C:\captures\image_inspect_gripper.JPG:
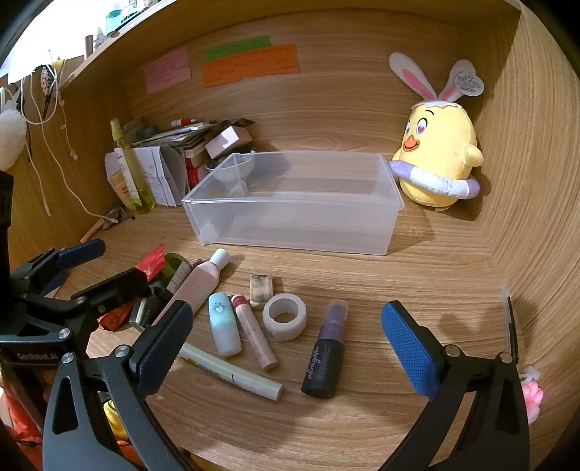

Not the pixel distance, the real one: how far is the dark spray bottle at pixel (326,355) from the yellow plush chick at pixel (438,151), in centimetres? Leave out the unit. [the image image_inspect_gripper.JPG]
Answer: 28.8
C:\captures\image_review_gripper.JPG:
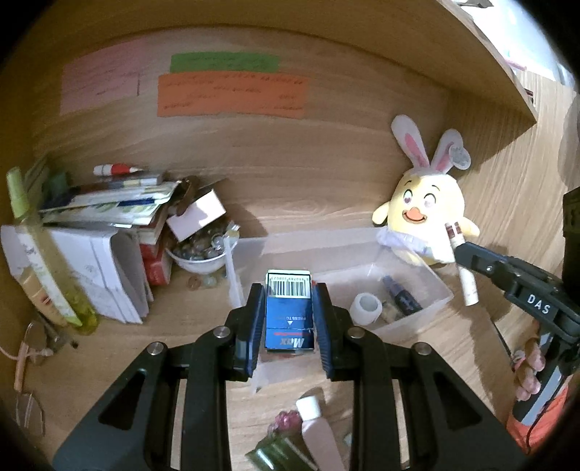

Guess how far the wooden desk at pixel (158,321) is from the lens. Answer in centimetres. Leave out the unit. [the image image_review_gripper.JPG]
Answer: 23.0
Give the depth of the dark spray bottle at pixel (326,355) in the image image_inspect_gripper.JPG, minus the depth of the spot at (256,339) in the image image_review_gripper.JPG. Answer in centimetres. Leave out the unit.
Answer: 7.5
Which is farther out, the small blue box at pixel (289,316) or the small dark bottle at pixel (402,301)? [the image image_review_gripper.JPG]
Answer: small dark bottle
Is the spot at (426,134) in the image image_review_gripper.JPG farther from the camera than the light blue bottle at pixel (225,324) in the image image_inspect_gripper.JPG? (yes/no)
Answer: Yes.
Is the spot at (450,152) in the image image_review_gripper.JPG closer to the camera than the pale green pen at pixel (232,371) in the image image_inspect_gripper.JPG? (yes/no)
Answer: No.
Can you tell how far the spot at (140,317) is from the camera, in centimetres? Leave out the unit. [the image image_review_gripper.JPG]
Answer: 21.1
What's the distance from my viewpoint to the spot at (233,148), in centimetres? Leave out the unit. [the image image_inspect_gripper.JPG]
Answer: 41.7
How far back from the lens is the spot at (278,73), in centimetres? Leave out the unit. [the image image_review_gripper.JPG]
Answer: 24.8
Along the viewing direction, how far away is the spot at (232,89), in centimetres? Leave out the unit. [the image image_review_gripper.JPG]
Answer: 24.5
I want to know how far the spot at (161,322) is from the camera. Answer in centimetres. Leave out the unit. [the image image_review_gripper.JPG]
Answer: 22.9
